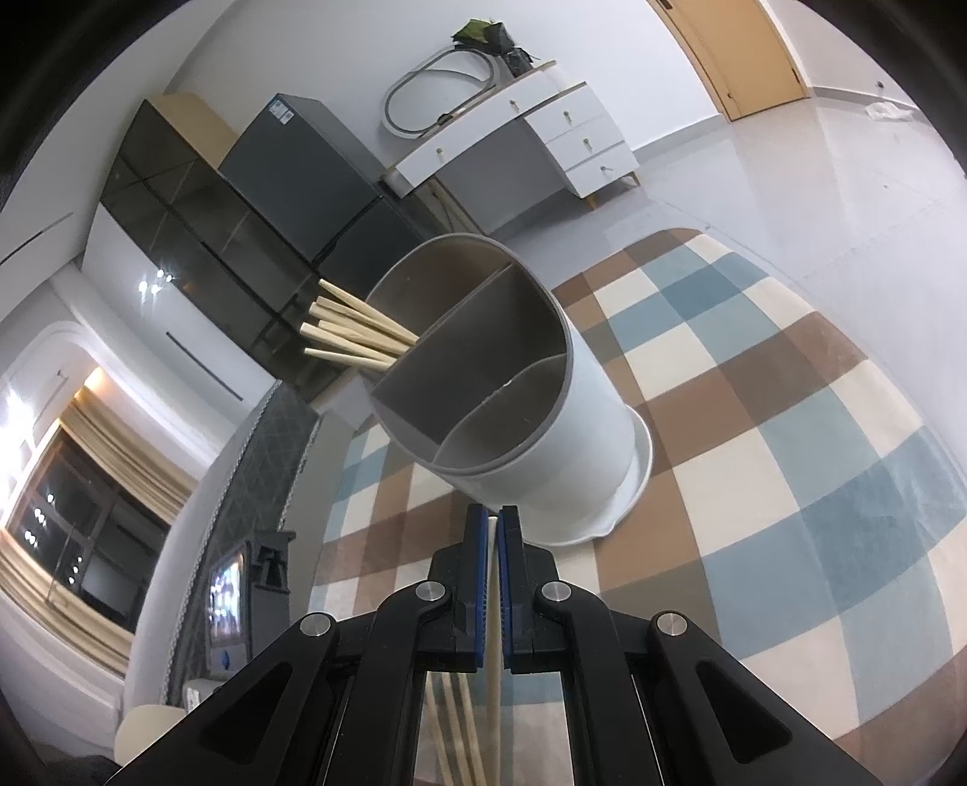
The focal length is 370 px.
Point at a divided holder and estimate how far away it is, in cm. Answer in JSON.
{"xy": [501, 399], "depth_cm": 17.5}
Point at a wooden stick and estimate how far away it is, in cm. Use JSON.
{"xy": [370, 364], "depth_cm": 19.7}
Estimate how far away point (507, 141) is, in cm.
156.5
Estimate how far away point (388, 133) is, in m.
1.482
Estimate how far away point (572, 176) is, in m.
1.337
